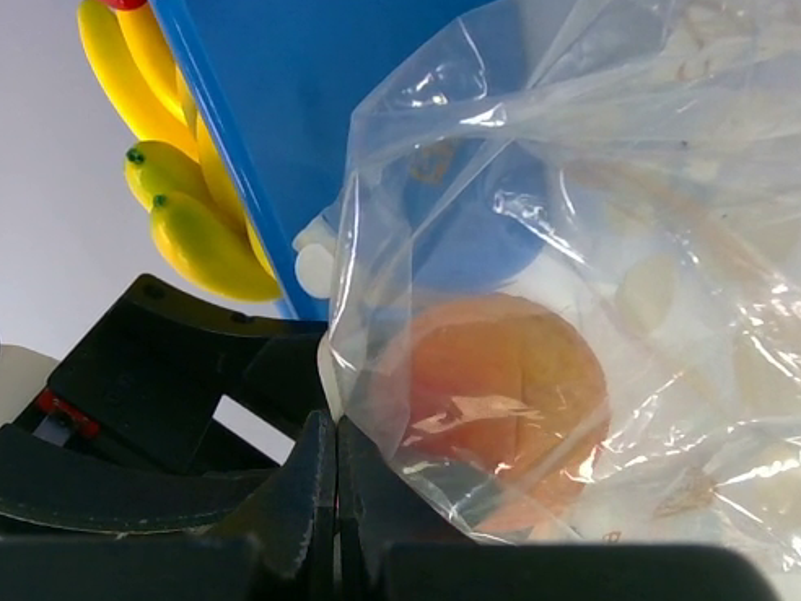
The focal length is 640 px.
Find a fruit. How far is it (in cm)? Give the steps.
Location: (199, 245)
Opposite edges: (187, 279), (233, 230)
Span in the image = sqrt((233 - 187)^2 + (279 - 230)^2) = 67 px
True span: about 3.0 cm
Distance from the camera = focal length * true span / span in the image = 640 * 3.0 / 67 = 28.7 cm
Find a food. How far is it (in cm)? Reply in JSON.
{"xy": [498, 383], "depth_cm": 17.3}
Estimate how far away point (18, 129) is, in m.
0.507
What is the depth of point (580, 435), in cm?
17.6
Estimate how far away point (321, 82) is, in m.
0.207
